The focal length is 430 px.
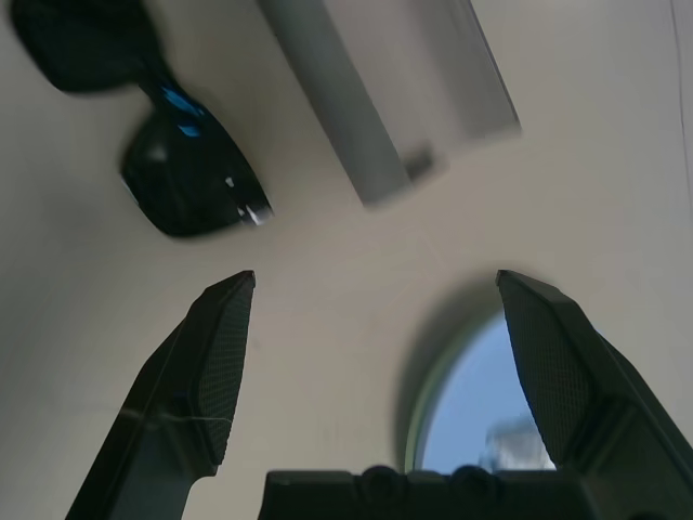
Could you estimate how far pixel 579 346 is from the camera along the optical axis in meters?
0.087

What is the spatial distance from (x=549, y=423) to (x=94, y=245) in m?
0.195

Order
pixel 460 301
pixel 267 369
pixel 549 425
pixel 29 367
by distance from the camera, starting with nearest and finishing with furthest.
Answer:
pixel 549 425 → pixel 29 367 → pixel 267 369 → pixel 460 301

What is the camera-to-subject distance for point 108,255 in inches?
7.85

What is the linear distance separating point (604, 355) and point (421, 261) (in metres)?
0.186

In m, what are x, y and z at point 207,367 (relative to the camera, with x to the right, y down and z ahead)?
(-0.027, 0.022, 0.087)

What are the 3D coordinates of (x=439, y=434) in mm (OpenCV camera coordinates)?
(62, 110, 265)

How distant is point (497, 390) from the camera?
0.938 feet

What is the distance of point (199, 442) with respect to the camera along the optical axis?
0.085m

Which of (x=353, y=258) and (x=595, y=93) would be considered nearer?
(x=353, y=258)

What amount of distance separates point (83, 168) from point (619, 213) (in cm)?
37.7

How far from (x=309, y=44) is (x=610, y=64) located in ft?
0.869

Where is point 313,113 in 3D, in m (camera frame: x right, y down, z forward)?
(-0.015, -0.081, 0.238)

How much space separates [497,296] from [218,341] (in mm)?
242

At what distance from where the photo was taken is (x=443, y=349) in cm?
27.7

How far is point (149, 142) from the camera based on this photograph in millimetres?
195

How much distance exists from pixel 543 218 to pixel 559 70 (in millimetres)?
111

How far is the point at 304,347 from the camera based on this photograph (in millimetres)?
239

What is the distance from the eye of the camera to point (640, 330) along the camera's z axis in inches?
14.11

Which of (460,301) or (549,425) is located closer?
(549,425)

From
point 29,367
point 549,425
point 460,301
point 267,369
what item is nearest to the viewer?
point 549,425

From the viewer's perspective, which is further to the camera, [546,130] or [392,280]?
[546,130]

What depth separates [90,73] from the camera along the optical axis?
18.7 cm
